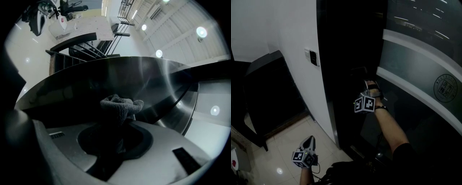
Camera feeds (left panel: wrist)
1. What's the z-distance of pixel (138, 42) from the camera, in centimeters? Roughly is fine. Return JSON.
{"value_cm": 333}
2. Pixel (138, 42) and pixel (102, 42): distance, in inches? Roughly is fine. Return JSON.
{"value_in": 127}
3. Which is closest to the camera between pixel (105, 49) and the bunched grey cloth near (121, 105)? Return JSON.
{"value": "bunched grey cloth near (121, 105)"}
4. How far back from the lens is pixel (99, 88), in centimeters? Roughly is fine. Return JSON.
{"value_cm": 12}
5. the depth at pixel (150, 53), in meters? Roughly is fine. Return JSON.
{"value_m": 3.56}
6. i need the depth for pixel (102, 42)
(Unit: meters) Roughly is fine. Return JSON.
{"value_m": 2.03}
